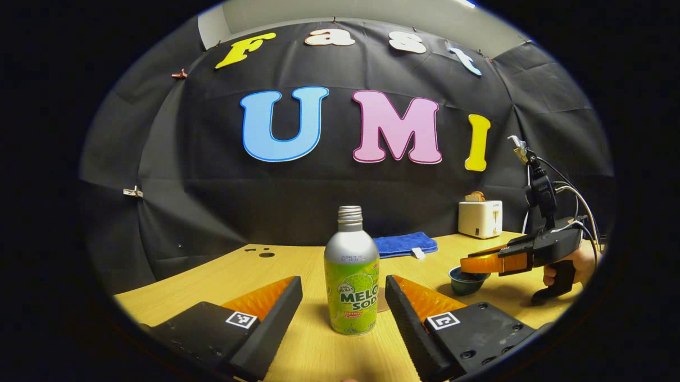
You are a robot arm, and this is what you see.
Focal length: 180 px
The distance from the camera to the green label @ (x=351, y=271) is 0.157 meters.
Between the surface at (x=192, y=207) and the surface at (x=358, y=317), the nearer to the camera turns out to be the surface at (x=358, y=317).
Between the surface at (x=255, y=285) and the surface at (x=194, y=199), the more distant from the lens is the surface at (x=194, y=199).
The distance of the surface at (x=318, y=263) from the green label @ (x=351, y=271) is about 0.343 meters.
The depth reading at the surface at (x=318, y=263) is 0.461 meters.
